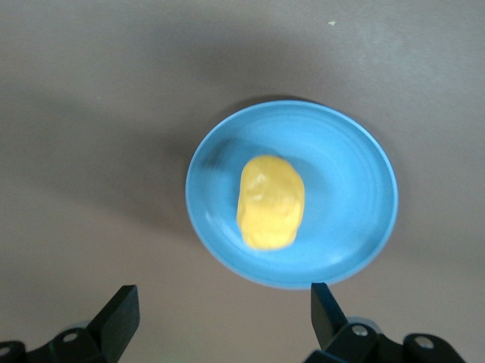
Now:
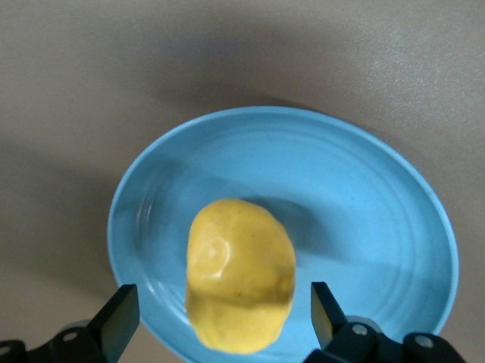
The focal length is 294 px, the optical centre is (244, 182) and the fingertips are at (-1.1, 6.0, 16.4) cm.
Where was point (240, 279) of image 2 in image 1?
[273, 197]
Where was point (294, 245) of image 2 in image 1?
[304, 183]
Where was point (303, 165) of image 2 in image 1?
[309, 136]
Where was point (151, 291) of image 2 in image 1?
[209, 222]
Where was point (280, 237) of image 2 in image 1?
[296, 177]
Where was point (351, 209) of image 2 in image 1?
[338, 163]
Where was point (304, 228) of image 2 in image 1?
[309, 174]
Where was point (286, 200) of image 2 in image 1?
[298, 158]
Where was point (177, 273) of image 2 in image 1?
[226, 209]
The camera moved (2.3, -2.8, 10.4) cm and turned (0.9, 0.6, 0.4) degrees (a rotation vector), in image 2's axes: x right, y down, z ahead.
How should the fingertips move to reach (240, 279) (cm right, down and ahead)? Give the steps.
In image 1: (273, 197)
Lens distortion: small
Without the rotation = (273, 197) rotated by (-0.9, -0.6, -0.4) degrees = (270, 201)
Shift in y = 201 - 279 = -78 px
Pixels from centre = 201 - 182 = 19 px
Depth = (focal length * move down - pixels from centre * move ahead) / shift = (294 * (-2.8) - 19 * 10.4) / (-78) = (-823.2 - 197.6) / (-78) = -1020.8 / (-78) = 13.1 cm
Right of the camera = (x - centre x) * depth / focal length = (240 - 244) * 13.1 / 294 = -0.2 cm
Down from the camera = (y - centre y) * depth / focal length = (279 - 182) * 13.1 / 294 = 4.3 cm
Offset = (right, down, depth) - fingertips = (-0.2, 4.3, 13.1) - (-1.1, 6.0, 16.4) = (0.9, -1.7, -3.3) cm
Would the fingertips close on that exact spot? no
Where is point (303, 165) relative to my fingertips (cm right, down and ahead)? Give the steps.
In image 1: (309, 136)
Lens distortion: small
Without the rotation = (309, 136) rotated by (-0.9, -0.6, -0.4) degrees = (305, 140)
Shift in y = 140 - 165 = -25 px
Pixels from centre = 140 - 182 = -42 px
Depth = (focal length * move down - pixels from centre * move ahead) / shift = (294 * (-2.8) - (-42) * 10.4) / (-25) = (-823.2 - (-436.8)) / (-25) = -386.4 / (-25) = 15.5 cm
Right of the camera = (x - centre x) * depth / focal length = (303 - 244) * 15.5 / 294 = 3.1 cm
Down from the camera = (y - centre y) * depth / focal length = (165 - 182) * 15.5 / 294 = -0.9 cm
Offset = (right, down, depth) - fingertips = (3.1, -0.9, 15.5) - (-1.1, 6.0, 16.4) = (4.2, -6.9, -0.9) cm
Would the fingertips close on that exact spot? no
